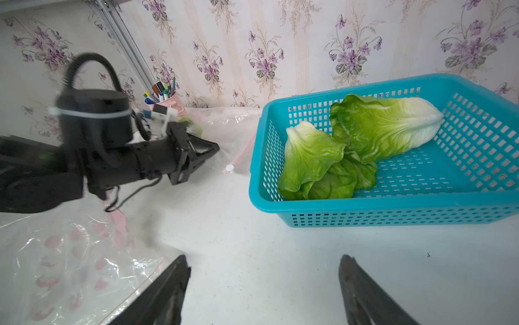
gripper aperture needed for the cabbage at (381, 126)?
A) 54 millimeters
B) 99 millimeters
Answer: B
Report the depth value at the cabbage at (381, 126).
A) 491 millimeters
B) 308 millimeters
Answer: B
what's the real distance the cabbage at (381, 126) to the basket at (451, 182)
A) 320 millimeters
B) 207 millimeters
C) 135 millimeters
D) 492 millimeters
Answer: C
